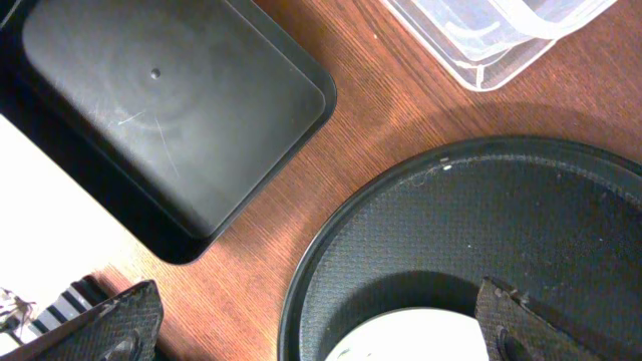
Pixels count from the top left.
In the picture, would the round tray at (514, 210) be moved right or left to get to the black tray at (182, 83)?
left
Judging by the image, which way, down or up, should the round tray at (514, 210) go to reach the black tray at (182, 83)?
up
